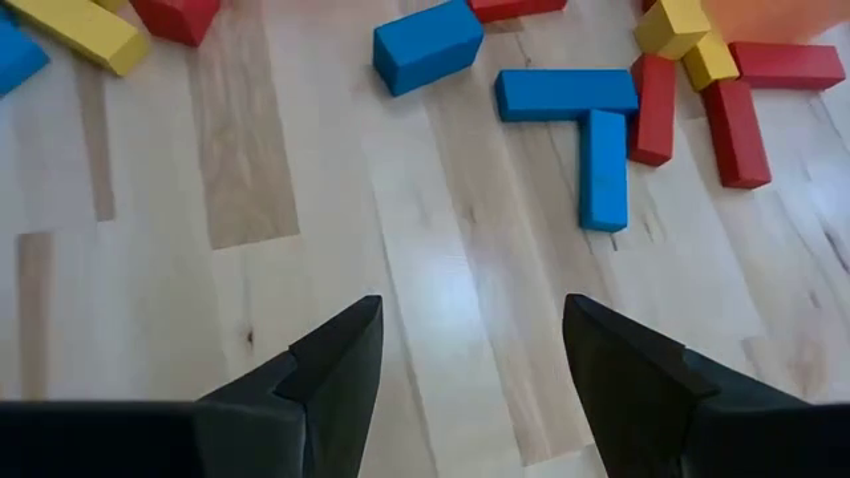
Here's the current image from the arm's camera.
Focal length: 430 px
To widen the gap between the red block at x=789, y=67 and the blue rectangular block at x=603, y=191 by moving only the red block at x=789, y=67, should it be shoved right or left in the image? Right.
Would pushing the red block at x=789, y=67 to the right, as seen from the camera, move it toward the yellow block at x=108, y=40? No.
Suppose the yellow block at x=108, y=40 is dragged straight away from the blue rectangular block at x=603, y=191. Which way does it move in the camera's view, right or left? Left.
